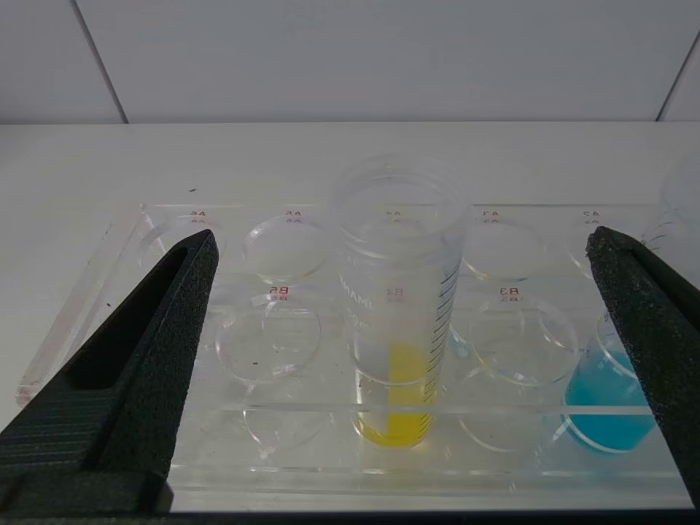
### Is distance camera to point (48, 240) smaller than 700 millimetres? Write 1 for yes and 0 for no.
1

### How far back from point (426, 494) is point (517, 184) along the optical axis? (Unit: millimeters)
119 millimetres

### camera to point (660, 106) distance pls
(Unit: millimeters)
331 millimetres

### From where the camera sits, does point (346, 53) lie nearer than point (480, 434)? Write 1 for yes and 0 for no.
0

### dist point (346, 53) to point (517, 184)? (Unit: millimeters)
144 millimetres

